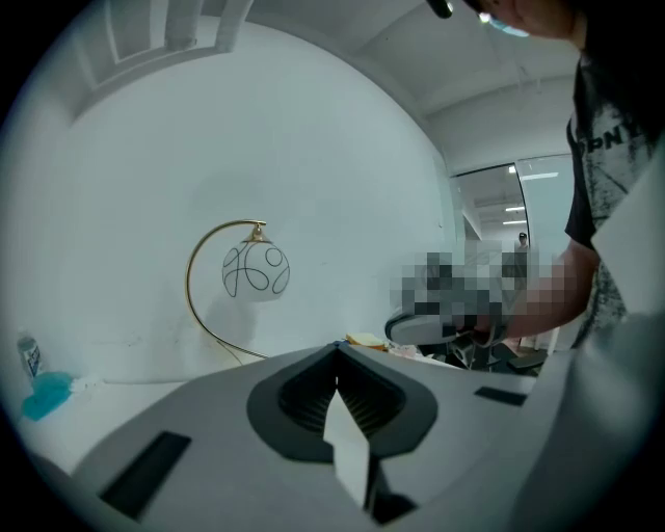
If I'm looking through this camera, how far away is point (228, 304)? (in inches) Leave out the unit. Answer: 15
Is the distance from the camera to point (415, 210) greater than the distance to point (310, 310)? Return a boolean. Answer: True
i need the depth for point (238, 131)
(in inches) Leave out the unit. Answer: 14
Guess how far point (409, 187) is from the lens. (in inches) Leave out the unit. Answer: 36
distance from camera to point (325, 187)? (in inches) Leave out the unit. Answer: 22
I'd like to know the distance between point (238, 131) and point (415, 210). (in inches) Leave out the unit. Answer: 40
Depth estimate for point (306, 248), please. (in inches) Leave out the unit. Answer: 20
